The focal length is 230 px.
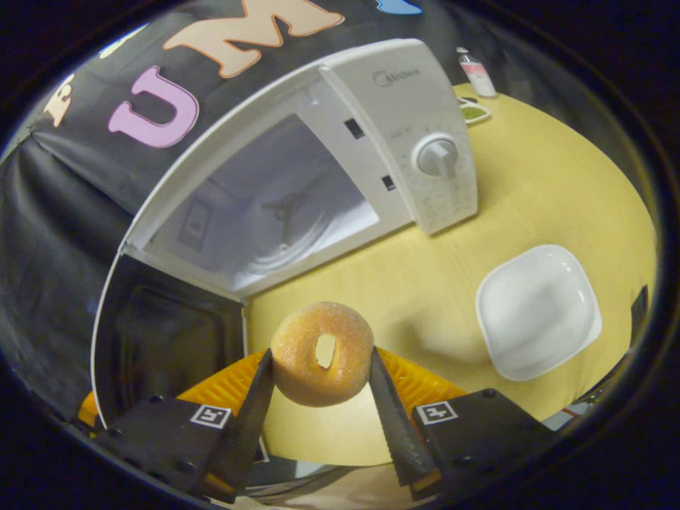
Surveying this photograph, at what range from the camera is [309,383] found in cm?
10.6

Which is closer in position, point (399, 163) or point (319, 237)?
point (399, 163)

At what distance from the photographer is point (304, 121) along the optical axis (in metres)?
0.156

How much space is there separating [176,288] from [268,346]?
18.0cm

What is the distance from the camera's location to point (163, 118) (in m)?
0.352

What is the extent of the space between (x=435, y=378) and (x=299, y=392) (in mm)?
75

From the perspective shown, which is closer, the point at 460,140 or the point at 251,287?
the point at 460,140

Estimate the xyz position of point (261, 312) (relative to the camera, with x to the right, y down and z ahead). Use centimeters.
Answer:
(-13.8, 11.5, 37.1)

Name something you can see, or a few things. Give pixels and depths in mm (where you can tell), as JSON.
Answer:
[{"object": "oven door", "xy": [162, 340]}, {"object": "white plate", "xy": [537, 312]}, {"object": "sugary doughnut", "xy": [322, 363]}, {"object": "microwave oven", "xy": [360, 141], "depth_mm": 180}, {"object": "wooden table", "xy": [545, 199]}]

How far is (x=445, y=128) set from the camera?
0.150m

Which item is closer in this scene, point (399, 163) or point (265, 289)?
point (399, 163)

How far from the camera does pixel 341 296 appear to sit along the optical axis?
0.312 m

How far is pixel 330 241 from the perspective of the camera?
1.007 feet

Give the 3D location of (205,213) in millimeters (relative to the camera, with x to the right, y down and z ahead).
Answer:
(-264, -96, 381)

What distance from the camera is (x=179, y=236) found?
0.292 m

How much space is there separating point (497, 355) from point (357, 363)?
180mm

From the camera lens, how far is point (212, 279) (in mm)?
319

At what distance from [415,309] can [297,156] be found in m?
0.387
